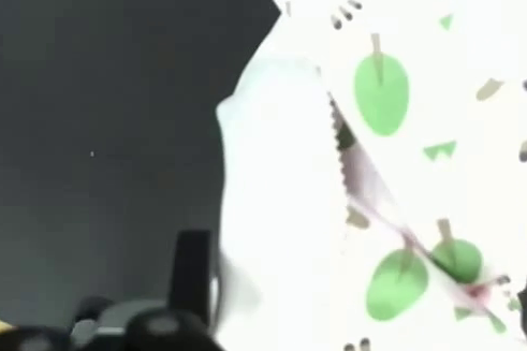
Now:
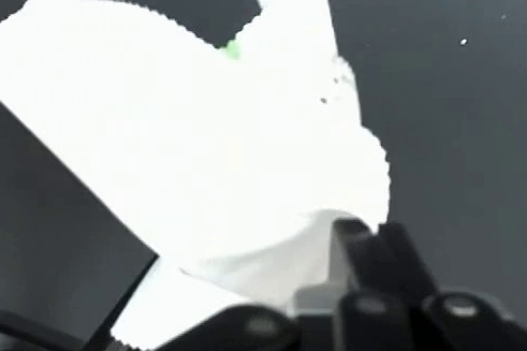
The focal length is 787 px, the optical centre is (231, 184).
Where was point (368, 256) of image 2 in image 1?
on the gripper
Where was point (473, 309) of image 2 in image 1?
on the gripper
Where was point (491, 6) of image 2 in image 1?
out of view
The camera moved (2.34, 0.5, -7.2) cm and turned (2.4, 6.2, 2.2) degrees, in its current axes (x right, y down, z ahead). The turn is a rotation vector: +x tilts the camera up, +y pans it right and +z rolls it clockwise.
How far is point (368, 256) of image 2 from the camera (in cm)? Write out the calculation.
In image 1: it moves with the camera, so can't triangulate
Depth ≈ 14.9 cm
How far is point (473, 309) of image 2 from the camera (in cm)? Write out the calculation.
In image 1: it moves with the camera, so can't triangulate
Depth ≈ 12.7 cm
